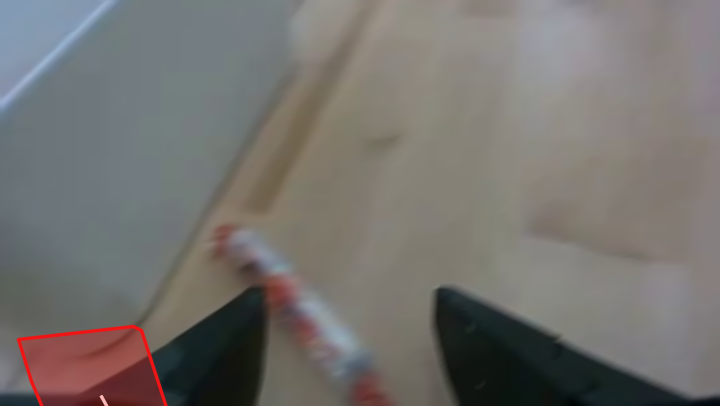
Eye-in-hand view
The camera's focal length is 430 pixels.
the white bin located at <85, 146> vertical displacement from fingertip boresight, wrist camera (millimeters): up 39
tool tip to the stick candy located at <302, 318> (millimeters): 23
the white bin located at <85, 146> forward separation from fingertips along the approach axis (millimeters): 10
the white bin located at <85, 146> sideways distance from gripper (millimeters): left 67
